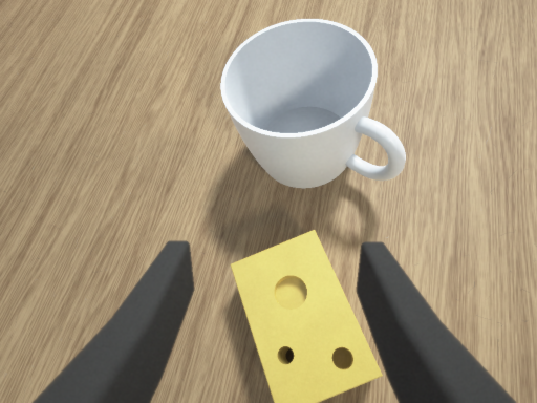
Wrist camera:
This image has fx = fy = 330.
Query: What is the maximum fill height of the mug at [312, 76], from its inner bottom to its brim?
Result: 76 millimeters.
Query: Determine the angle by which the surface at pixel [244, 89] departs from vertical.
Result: 5 degrees.
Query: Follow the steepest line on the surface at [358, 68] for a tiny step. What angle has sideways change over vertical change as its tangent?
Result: 3 degrees.
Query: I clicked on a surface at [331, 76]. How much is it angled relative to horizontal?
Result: 83 degrees.
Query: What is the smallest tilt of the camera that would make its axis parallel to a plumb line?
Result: 27 degrees.
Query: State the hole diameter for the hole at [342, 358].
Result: 11 millimeters.
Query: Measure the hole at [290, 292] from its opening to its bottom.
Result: 7 millimeters.
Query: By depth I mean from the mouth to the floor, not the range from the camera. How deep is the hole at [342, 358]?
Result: 15 millimeters.
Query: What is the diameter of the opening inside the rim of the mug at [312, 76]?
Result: 91 millimeters.
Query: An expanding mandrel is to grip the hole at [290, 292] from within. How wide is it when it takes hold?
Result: 20 millimeters.
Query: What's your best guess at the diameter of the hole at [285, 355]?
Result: 9 millimeters.
